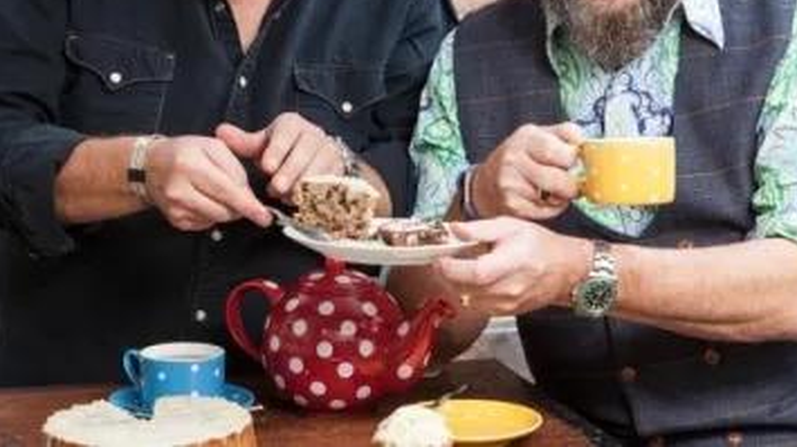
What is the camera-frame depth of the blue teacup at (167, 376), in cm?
219.9
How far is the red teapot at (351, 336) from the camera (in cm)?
223.8
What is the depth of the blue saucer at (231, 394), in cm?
225.4
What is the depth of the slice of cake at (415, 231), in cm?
208.6
